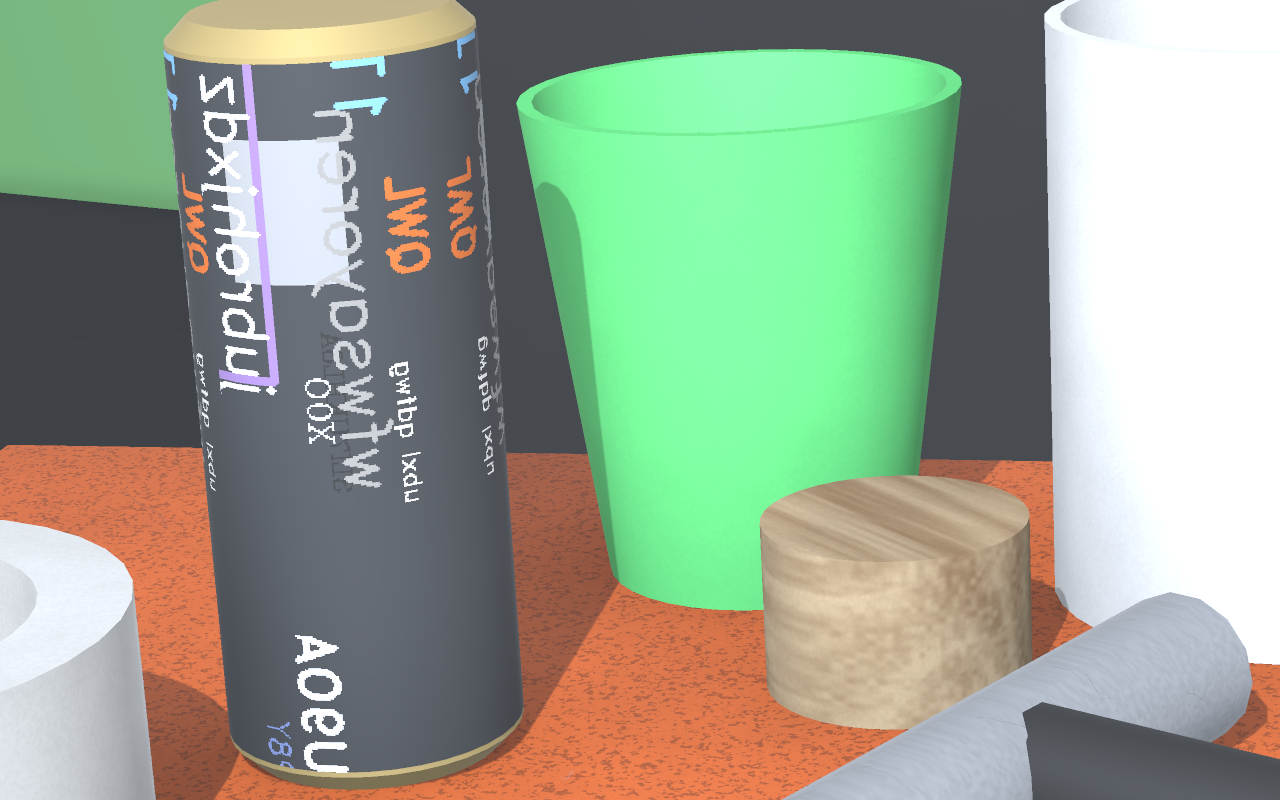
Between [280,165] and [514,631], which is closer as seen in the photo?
[280,165]

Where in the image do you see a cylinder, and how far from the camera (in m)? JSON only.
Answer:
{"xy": [893, 597], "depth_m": 0.560}

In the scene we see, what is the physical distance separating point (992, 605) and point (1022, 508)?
0.080 ft

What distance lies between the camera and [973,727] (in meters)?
0.50

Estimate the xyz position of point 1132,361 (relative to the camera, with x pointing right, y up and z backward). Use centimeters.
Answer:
(9.1, 0.7, -58.5)

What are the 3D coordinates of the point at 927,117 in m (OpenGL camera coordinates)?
(0.055, 0.054, -0.607)

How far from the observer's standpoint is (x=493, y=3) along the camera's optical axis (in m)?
1.02

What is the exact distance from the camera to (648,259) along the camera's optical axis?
60.4cm

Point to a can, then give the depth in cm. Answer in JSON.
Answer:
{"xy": [348, 383], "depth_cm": 52.9}

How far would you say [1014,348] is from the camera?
101.4 cm

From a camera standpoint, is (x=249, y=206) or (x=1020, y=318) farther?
(x=1020, y=318)

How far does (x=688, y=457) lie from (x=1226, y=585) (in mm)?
107

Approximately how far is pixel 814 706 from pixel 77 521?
0.21m

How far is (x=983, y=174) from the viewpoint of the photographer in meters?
1.00

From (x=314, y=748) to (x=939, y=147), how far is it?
6.74 inches

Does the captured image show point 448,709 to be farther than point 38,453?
No

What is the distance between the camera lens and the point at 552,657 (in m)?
0.61

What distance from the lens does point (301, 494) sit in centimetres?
53.5

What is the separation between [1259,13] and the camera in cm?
63.9
